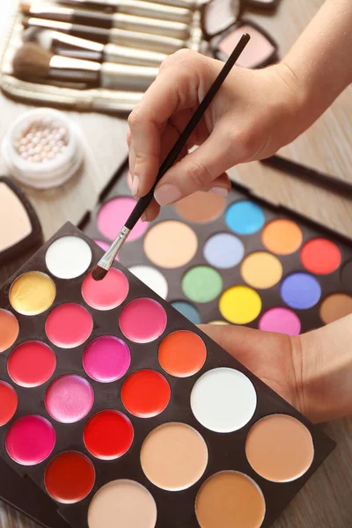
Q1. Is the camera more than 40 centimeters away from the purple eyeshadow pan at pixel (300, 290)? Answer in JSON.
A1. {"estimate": true}

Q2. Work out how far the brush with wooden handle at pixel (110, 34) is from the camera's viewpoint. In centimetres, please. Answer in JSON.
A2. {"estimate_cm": 66.4}

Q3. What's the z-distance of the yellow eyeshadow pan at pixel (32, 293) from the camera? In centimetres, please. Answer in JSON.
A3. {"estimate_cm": 53.1}

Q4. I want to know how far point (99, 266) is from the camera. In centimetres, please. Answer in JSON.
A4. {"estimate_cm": 52.0}

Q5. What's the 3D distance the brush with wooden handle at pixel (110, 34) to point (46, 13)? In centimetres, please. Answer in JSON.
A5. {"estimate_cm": 5.3}

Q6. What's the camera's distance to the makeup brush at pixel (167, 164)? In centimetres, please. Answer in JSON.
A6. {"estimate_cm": 52.9}

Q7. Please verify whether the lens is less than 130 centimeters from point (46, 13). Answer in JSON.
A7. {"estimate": true}

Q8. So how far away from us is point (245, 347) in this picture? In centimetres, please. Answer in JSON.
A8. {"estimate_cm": 56.6}

